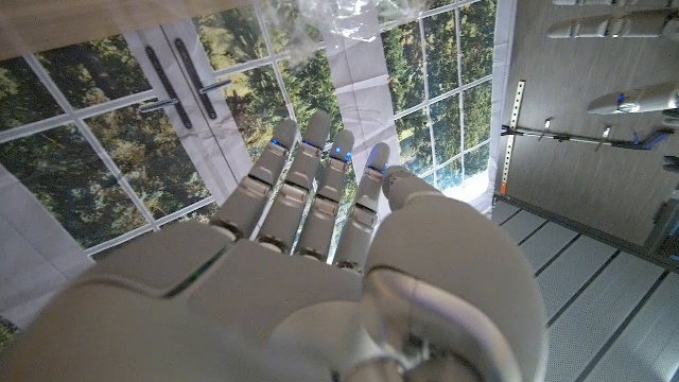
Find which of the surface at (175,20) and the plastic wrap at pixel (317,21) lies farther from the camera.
the plastic wrap at pixel (317,21)
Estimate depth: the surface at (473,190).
35.5 inches
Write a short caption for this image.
Robot hand before a leafy window backdrop
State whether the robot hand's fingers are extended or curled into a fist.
Extended
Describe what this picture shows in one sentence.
A grey robotic hand with small blue lights on its fingers reaches out in front of a backdrop of white-framed windows and doors with greenery behind them, with crinkled clear plastic at the top and a grey panel on the right.
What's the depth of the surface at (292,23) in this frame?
18.3 inches
